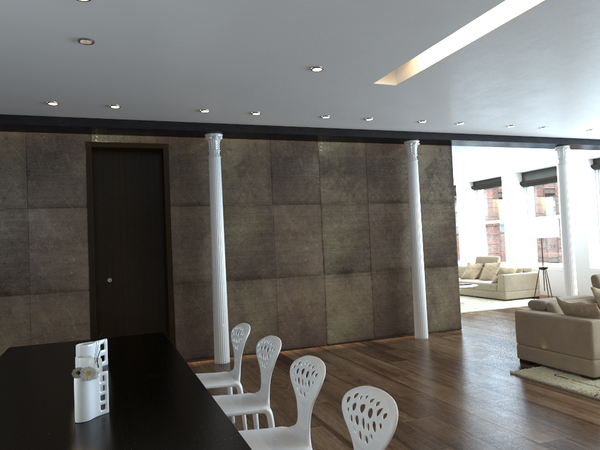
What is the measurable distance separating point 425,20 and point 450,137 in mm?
4247

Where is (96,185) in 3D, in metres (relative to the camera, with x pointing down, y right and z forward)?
(-0.50, -2.57, 6.58)

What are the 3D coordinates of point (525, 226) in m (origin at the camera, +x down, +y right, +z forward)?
(0.03, 4.77, 10.98)

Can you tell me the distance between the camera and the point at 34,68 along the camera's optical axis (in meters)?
4.30

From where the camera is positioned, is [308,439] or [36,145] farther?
[36,145]

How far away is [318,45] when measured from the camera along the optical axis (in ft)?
13.4

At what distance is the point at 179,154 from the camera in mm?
6727

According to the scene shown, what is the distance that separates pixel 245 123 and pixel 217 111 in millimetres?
691

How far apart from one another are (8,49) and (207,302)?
12.5 feet

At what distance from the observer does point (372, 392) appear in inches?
84.4

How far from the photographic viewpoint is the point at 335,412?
14.5 feet

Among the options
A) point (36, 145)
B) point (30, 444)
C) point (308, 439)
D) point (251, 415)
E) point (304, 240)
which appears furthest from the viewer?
point (304, 240)

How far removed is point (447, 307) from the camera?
8053mm

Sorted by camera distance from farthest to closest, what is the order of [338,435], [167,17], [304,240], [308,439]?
1. [304,240]
2. [338,435]
3. [167,17]
4. [308,439]

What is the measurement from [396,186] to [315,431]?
4.61m

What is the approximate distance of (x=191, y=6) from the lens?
10.9 ft

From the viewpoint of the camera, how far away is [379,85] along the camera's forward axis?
17.1 ft

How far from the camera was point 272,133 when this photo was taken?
22.1ft

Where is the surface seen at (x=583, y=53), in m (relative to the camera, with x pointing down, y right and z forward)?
(-1.49, 2.47, 4.52)

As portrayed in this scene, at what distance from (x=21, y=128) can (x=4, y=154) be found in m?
0.42

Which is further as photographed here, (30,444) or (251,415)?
(251,415)

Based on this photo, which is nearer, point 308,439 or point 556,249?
point 308,439

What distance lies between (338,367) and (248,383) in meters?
1.12
